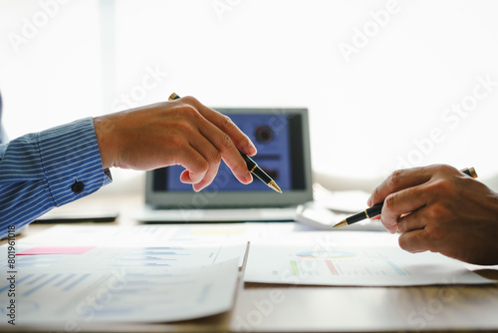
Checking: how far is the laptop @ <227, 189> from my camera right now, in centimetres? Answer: 86.9 cm
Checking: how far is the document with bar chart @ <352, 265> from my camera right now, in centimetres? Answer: 45.4 cm
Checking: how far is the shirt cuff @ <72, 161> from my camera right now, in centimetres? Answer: 49.2 cm
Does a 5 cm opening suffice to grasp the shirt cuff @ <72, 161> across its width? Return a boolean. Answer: false
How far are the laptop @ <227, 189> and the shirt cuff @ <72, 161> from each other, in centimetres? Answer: 40.7 cm
